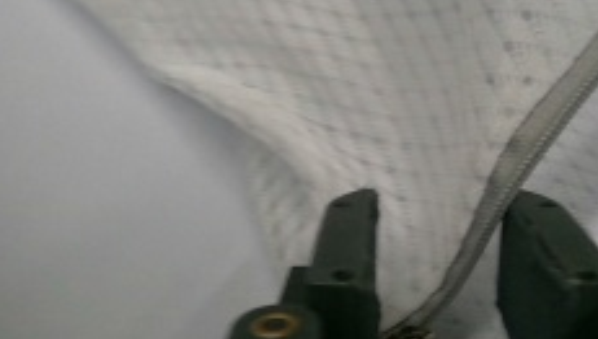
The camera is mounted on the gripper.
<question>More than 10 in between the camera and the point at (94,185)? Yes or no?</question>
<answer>No</answer>
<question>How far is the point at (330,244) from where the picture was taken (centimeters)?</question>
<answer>The camera is 8.5 cm from the point at (330,244).</answer>
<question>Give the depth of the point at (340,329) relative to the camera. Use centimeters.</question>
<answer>Close to 7.6 cm.</answer>
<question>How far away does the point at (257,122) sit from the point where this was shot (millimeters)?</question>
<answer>The depth is 142 mm.</answer>
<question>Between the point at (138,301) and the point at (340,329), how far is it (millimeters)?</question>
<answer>Roughly 77 mm.</answer>
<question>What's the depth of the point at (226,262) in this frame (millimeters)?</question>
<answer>Looks like 138 mm.</answer>
